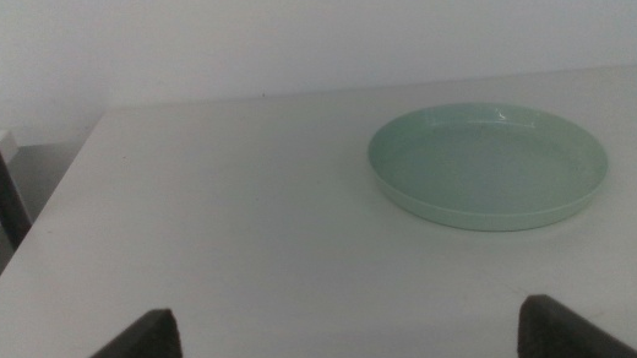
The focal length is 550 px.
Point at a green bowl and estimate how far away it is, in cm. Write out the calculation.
Position in the image: (488, 167)
Edge pixels: (371, 166), (606, 166)
Span in pixels = 606 − 371 = 235 px
Physical span ≈ 18.4 cm
Depth = focal length × physical span / span in pixels = 550 × 18.4 / 235 = 43.1 cm
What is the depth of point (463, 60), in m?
0.620
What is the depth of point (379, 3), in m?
0.582
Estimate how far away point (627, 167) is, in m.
0.453
